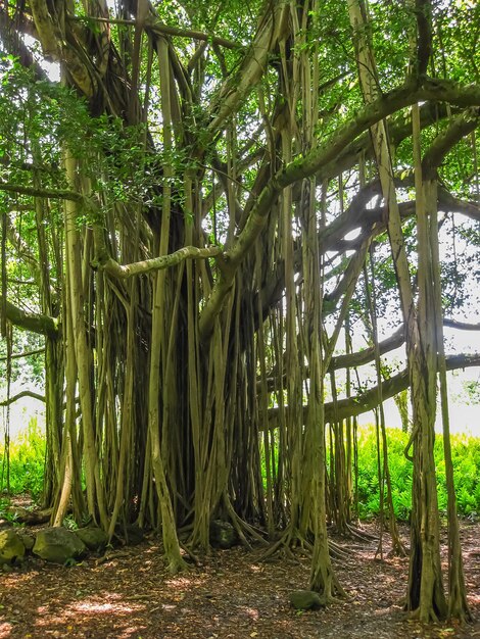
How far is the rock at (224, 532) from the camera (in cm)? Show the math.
Edge pixels: (223, 520), (223, 549)
Actual size ≈ 18.7 cm
Apparent size = 549 - 520 = 29 px
Focal length ≈ 640 px
Depth = focal length · actual size / apparent size = 640 · 18.7 / 29 = 412.7 cm
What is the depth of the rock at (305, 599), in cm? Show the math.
Edge pixels: (289, 601), (323, 601)
Actual size ≈ 15.8 cm
Apparent size = 323 - 289 = 34 px
Depth = focal length · actual size / apparent size = 640 · 15.8 / 34 = 297.4 cm
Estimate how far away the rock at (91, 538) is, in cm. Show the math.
Edge pixels: (76, 535), (107, 535)
Actual size ≈ 19.0 cm
Apparent size = 107 - 76 = 31 px
Depth = focal length · actual size / apparent size = 640 · 19.0 / 31 = 392.3 cm
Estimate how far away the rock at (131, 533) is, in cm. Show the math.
Edge pixels: (115, 534), (144, 534)
Actual size ≈ 18.8 cm
Apparent size = 144 - 115 = 29 px
Depth = focal length · actual size / apparent size = 640 · 18.8 / 29 = 414.9 cm
